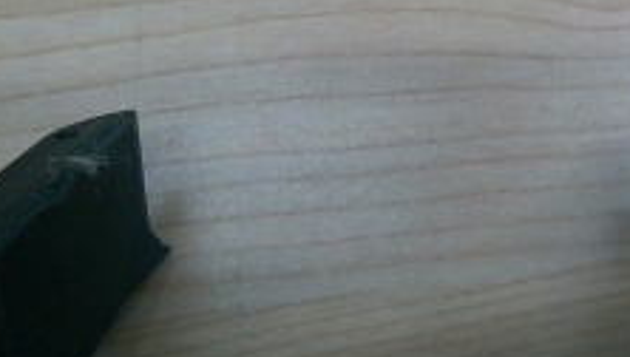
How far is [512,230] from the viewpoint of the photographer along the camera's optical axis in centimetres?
10.2

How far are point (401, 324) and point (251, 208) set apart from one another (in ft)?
0.103

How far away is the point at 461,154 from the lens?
10.7 centimetres

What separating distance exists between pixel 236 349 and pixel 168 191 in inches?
1.16

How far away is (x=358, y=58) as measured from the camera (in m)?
0.115

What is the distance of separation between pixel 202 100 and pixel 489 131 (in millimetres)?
52

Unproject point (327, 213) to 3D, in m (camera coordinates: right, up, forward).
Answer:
(0.002, -0.006, 0.105)

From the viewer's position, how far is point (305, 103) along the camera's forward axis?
0.113m

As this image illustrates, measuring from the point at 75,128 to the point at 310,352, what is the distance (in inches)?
1.88

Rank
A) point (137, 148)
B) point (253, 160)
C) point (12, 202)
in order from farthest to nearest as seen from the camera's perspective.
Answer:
point (253, 160) > point (137, 148) > point (12, 202)

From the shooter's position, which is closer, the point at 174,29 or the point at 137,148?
the point at 137,148

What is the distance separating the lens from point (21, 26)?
0.121 meters

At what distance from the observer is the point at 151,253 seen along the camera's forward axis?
10.2cm

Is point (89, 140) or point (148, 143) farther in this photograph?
point (148, 143)

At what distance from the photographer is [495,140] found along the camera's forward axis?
108mm

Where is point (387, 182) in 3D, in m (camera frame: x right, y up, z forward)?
(0.013, -0.001, 0.106)

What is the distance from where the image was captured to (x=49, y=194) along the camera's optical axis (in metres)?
0.068

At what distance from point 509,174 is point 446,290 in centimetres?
2.3

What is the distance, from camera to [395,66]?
11.4cm

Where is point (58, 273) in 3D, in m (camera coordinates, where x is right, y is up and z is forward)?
(-0.027, -0.010, 0.068)

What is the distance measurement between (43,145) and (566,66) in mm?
89

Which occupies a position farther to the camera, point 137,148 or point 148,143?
point 148,143

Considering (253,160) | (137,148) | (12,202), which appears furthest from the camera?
(253,160)
